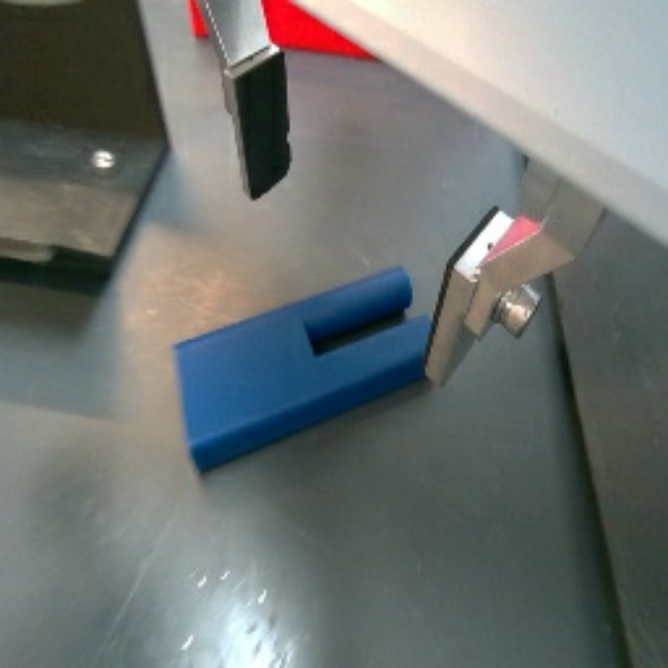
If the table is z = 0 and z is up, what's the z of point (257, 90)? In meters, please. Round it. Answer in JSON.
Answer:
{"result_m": 0.06}
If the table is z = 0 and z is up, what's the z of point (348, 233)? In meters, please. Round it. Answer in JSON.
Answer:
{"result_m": 0.00}
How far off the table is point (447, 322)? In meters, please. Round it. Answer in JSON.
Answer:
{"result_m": 0.05}
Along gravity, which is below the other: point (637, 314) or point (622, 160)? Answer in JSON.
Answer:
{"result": "point (637, 314)"}
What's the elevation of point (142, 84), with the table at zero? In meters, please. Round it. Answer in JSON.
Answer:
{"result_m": 0.03}
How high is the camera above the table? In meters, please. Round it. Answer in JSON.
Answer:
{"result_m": 0.14}
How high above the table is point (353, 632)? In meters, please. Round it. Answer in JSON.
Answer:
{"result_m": 0.00}
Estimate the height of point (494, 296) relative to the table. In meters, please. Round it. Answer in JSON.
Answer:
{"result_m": 0.06}
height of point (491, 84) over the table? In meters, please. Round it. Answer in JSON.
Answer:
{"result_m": 0.11}
